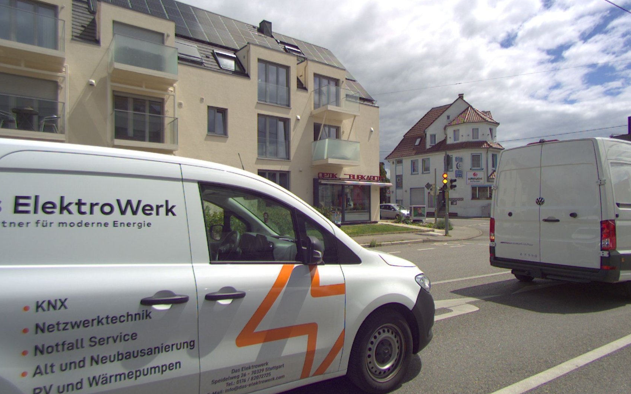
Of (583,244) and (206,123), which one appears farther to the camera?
(206,123)

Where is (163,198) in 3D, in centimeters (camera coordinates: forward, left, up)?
(216, 90, -1)

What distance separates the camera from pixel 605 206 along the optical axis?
5.59 m

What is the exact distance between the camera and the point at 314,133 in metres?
24.8

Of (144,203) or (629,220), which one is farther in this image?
(629,220)

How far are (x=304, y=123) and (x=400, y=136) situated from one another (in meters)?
31.6

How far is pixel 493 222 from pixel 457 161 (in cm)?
3673

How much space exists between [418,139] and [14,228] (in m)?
47.8

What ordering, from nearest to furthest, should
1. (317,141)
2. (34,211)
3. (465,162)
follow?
(34,211), (317,141), (465,162)

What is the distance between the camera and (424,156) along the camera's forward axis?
149 feet

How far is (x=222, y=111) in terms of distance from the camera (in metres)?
17.9

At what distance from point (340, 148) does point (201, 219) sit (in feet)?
59.6

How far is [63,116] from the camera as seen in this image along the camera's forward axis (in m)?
13.0

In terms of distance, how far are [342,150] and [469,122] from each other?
2658 cm

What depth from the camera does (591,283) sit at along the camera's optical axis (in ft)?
23.1

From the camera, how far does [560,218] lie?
19.4 ft

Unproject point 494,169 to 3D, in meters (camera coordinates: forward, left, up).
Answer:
(6.92, -3.35, 0.50)

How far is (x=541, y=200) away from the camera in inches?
243

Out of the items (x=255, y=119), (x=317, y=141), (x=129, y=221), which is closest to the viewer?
(x=129, y=221)

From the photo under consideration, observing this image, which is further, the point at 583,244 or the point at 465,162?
the point at 465,162

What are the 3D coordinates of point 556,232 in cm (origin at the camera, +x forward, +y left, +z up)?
(600, -389, -56)

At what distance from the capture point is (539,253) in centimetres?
618

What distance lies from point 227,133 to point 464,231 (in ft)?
44.4
